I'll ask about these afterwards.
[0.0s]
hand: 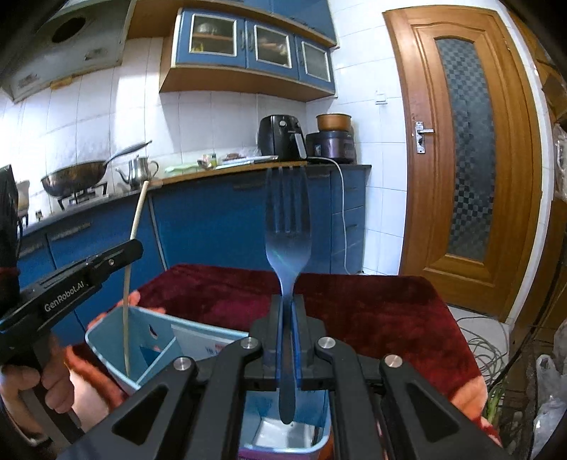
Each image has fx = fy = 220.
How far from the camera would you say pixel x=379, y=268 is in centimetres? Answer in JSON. {"estimate_cm": 145.2}
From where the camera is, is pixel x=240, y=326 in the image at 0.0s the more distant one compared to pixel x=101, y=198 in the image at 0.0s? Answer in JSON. {"estimate": false}
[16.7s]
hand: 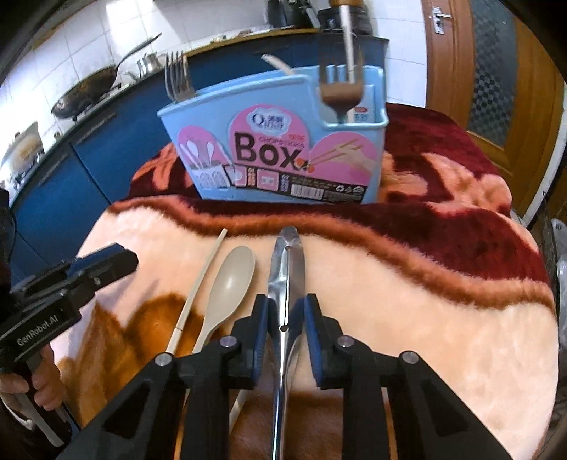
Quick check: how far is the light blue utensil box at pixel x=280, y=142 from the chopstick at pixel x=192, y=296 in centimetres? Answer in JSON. {"estimate_cm": 12.8}
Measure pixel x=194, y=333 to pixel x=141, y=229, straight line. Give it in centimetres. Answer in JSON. {"estimate_cm": 15.4}
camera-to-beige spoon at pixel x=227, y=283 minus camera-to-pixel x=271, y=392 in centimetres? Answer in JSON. {"estimate_cm": 4.2}
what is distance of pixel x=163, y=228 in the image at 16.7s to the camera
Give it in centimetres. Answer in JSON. {"estimate_cm": 20.2}
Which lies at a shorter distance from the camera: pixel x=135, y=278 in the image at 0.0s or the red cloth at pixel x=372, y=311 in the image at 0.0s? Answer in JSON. {"estimate": "red cloth at pixel x=372, y=311 in the image at 0.0s"}
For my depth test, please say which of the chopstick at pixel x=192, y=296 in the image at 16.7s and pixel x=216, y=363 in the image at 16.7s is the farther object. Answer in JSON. {"estimate": "chopstick at pixel x=192, y=296 in the image at 16.7s"}
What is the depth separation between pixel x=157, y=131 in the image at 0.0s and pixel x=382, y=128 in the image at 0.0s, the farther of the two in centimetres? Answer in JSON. {"estimate_cm": 22.6}
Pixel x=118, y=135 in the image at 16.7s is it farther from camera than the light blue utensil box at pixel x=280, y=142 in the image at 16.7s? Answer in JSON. {"estimate": true}
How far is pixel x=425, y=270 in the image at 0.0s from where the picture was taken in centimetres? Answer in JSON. {"estimate_cm": 109.4}
